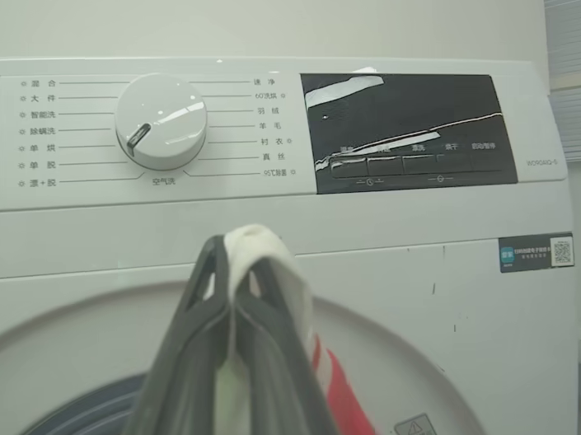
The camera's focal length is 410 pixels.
Q: What's the camera depth reading for the dial @ column 160, row 121?
Options: 5.4in | 9.4in
A: 9.4in
Q: Give me the width of the dial @ column 160, row 121, please.
Options: 4.2in | 17.2in | 8.5in | 2.1in
A: 2.1in
